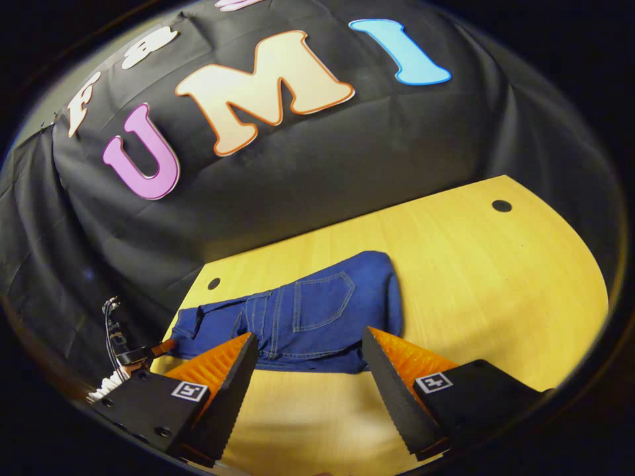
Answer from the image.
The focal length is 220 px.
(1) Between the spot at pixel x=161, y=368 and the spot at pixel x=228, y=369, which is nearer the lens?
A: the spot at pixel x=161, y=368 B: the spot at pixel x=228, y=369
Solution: B
